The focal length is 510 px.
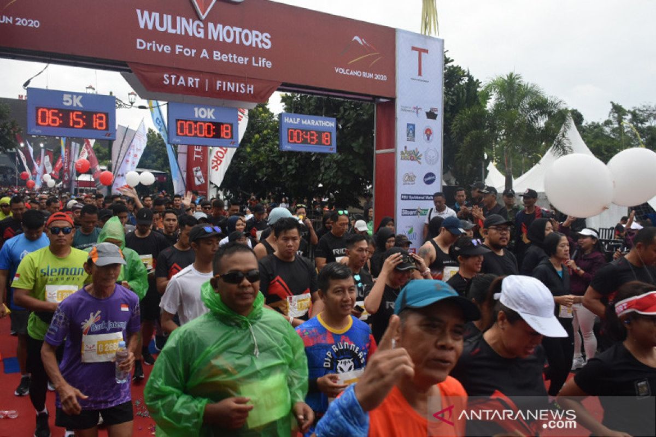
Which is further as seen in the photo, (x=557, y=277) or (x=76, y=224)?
(x=76, y=224)

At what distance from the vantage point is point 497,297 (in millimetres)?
2775

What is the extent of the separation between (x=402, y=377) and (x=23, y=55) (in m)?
9.52

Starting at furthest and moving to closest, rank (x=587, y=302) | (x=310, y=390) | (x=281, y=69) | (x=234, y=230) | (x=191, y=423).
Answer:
(x=281, y=69), (x=234, y=230), (x=587, y=302), (x=310, y=390), (x=191, y=423)

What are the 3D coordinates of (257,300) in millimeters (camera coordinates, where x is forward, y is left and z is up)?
(2691, 369, -429)

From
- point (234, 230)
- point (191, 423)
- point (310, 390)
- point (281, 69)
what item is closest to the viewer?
point (191, 423)

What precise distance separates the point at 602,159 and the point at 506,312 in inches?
1728

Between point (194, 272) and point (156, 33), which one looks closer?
point (194, 272)

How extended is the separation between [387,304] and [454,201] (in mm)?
13652

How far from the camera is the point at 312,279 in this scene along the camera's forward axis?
477 cm

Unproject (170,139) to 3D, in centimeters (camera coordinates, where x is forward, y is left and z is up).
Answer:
(1015, 311, 158)

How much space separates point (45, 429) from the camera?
462cm

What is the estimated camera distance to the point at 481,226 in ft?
27.8

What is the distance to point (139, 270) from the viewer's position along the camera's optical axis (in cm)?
536

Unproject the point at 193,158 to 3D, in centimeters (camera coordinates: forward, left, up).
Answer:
(1786, 468, 209)

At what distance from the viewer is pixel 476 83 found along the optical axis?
23.6m

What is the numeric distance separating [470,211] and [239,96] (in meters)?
5.04

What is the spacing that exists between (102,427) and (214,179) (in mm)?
16447

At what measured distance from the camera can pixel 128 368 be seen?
11.3 feet

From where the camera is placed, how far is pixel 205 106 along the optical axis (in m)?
10.5

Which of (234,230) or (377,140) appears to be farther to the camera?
(377,140)

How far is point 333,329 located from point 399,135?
9368mm

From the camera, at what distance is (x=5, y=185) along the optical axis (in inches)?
2527
